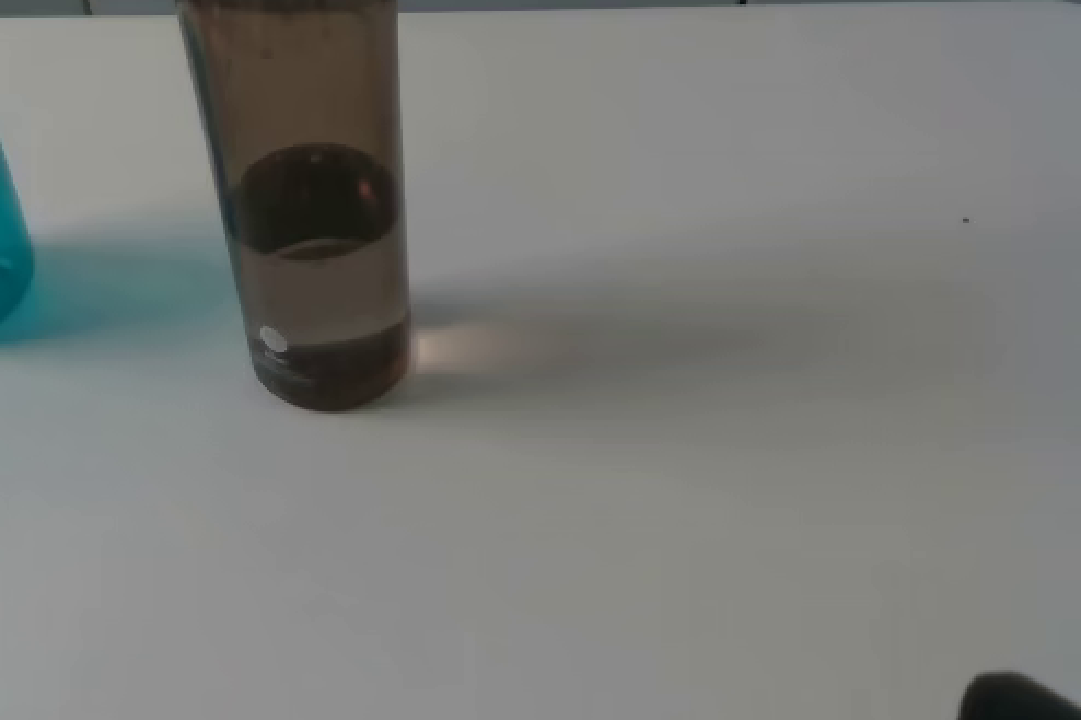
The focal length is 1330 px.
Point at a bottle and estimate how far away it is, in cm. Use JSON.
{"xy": [296, 145], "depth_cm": 38.0}
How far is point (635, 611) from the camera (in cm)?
41.7
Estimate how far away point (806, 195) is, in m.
0.539
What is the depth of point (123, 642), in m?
0.418
